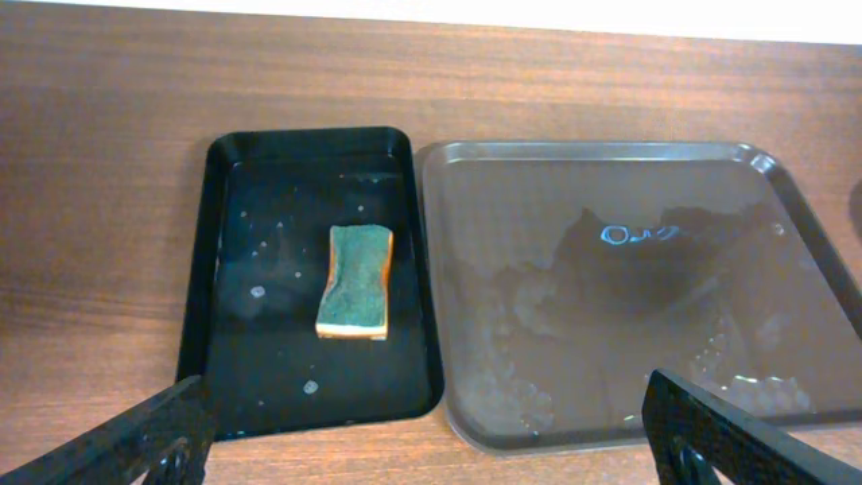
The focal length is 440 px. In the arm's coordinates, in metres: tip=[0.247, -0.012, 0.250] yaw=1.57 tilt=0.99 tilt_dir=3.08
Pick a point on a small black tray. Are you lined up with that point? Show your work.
Small black tray: pixel (271, 271)
Where the gripper would land if it went straight down: (398, 467)
Error right in the image ≈ -0.118 m
Error up in the image ≈ 0.152 m
Image right, in the arm's axes = (cos(yaw), sin(yaw)) = (cos(1.57), sin(1.57)) = (0.001, 1.000)
Image up, in the arm's axes = (-sin(yaw), cos(yaw)) = (-1.000, 0.001)
Move = error right × image right + error up × image up = -0.118 × (0.001, 1.000) + 0.152 × (-1.000, 0.001) = (-0.152, -0.118) m
New position = tip + move = (0.247, -0.012) + (-0.152, -0.118) = (0.095, -0.130) m
Length of the move = √((-0.152)² + (-0.118)²) = 0.192 m
Lined up (within 0.02 m)? 0.192 ≥ 0.02, so no
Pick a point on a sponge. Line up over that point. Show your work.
Sponge: pixel (357, 282)
Where the gripper would land if it went straight down: (398, 467)
Error right in the image ≈ -0.040 m
Error up in the image ≈ 0.132 m
Image right, in the arm's axes = (cos(yaw), sin(yaw)) = (cos(1.57), sin(1.57)) = (0.001, 1.000)
Image up, in the arm's axes = (-sin(yaw), cos(yaw)) = (-1.000, 0.001)
Move = error right × image right + error up × image up = -0.040 × (0.001, 1.000) + 0.132 × (-1.000, 0.001) = (-0.132, -0.040) m
New position = tip + move = (0.247, -0.012) + (-0.132, -0.040) = (0.115, -0.052) m
Length of the move = √((-0.132)² + (-0.040)²) = 0.138 m
Lined up before the move (within 0.02 m)? 0.138 ≥ 0.02, so no
